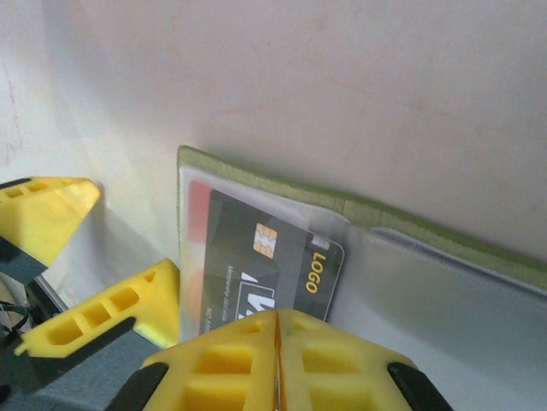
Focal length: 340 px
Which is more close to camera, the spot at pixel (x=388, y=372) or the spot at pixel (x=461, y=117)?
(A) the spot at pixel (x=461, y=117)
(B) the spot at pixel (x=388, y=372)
(B) the spot at pixel (x=388, y=372)
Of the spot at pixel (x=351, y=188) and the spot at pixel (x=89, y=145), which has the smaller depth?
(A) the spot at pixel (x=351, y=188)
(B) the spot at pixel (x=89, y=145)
(A) the spot at pixel (x=351, y=188)
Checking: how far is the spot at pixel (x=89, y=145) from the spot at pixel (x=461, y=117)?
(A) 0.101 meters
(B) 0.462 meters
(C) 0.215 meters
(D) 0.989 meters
(C) 0.215 meters
